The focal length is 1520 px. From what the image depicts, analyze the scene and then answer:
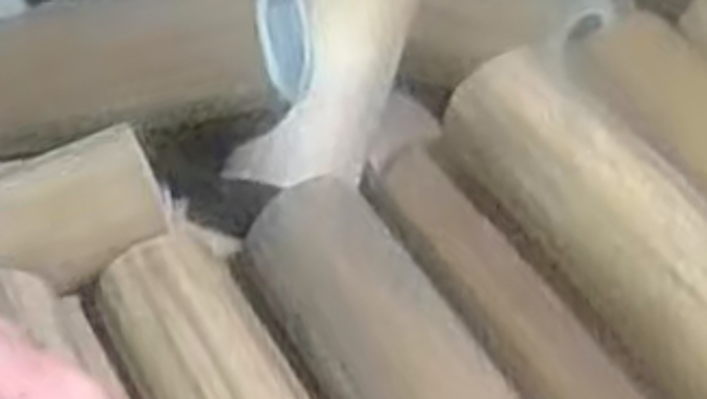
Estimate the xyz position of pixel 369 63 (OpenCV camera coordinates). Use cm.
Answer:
(0.7, -5.7, 64.1)

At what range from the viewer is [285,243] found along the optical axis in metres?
0.594

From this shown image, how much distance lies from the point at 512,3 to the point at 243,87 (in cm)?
13.2

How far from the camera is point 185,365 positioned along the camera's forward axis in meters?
0.536

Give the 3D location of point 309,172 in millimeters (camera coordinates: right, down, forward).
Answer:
(-18, -11, 619)

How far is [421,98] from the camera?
0.674 meters

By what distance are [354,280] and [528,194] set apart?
0.074m

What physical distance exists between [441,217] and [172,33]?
13.2 cm

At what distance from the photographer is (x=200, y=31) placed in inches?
23.02

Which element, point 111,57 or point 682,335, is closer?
point 682,335

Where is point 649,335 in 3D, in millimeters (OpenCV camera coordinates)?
(103, 47, 538)

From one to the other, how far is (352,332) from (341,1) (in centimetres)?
15.4

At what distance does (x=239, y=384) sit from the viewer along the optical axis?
1.739 ft

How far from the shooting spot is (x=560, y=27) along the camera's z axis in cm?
63.4

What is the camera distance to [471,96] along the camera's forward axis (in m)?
0.610

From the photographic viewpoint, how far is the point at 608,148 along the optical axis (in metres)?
0.565

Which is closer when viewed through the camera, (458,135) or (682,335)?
(682,335)

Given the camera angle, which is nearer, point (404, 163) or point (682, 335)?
point (682, 335)

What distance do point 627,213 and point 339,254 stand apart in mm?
109

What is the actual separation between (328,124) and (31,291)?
0.150m

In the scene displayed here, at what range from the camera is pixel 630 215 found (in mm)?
549
